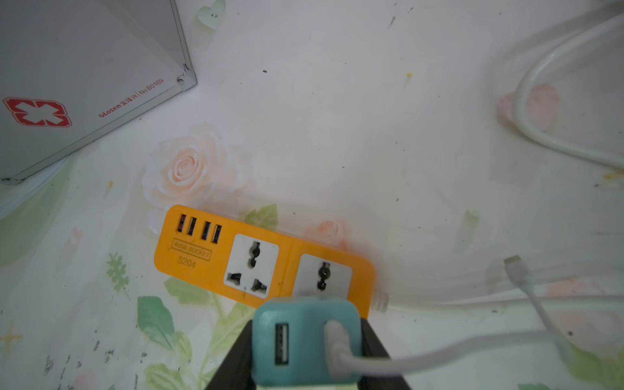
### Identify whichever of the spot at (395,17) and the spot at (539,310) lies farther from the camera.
The spot at (395,17), I'd say.

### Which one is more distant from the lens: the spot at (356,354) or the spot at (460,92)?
The spot at (460,92) is deeper.

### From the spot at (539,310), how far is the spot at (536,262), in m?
Around 0.028 metres, point to point.

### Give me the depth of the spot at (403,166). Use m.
0.170 metres from the camera.

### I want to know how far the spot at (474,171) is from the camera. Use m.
That's 0.160 metres.

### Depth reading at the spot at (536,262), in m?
The camera is 0.145 metres from the spot at (536,262).

